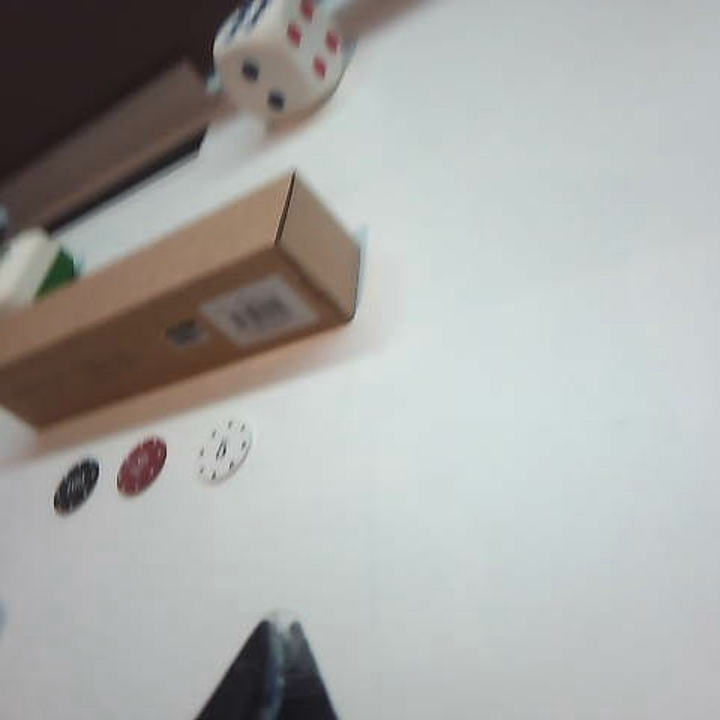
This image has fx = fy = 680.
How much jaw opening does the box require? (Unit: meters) 0.088 meters
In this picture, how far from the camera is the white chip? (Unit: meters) 0.372 meters
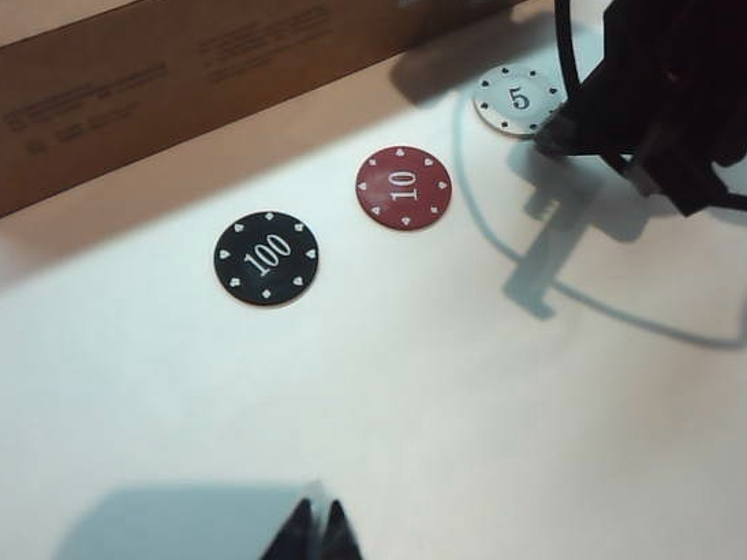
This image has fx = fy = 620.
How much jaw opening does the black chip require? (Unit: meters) 0.038 meters
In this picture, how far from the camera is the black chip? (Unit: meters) 0.230 meters
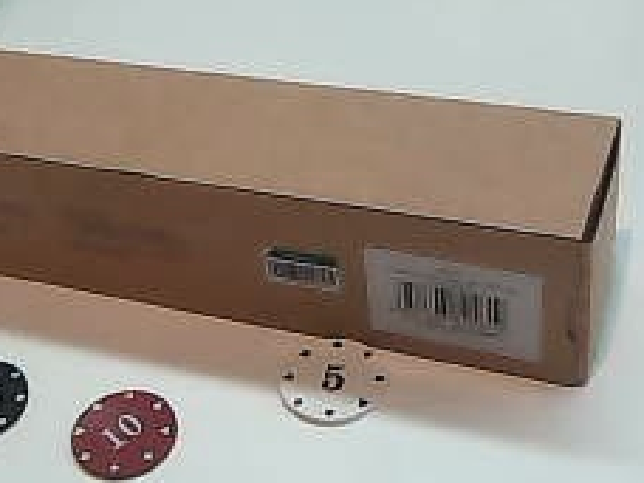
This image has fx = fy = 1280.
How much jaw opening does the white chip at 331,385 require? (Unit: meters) 0.037 meters
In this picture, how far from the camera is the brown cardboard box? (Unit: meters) 0.448 meters
